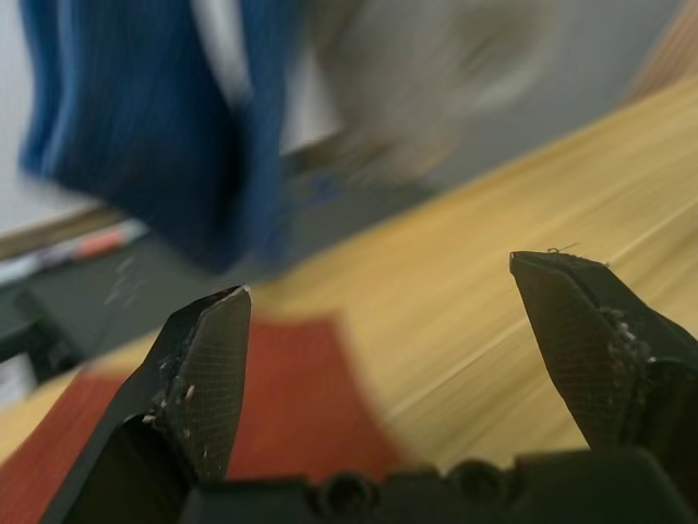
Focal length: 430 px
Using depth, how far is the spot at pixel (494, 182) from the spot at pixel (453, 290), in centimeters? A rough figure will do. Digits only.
10
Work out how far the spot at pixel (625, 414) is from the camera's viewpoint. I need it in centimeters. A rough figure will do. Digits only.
6
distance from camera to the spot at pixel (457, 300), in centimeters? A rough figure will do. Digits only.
26
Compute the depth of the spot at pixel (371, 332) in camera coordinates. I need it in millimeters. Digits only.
239
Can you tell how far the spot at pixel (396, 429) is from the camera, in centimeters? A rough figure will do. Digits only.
21
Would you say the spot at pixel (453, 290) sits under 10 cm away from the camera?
No.
